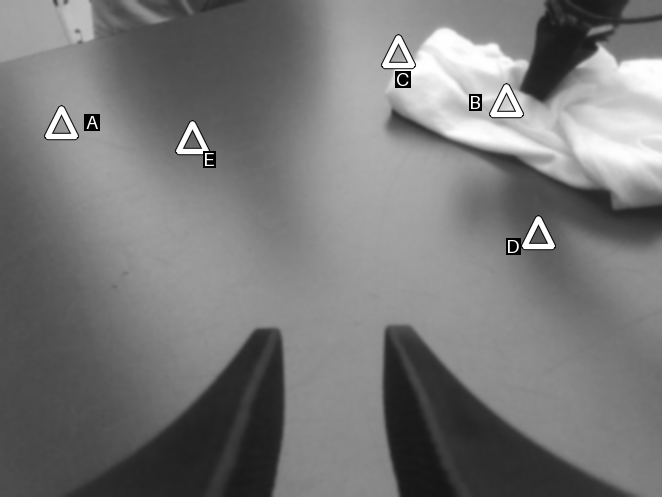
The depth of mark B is 47.1 centimetres.
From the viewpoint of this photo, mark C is 61.0 centimetres away.
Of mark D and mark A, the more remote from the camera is mark A.
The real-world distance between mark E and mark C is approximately 26.6 centimetres.
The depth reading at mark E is 50.0 centimetres.
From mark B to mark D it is 14.3 centimetres.
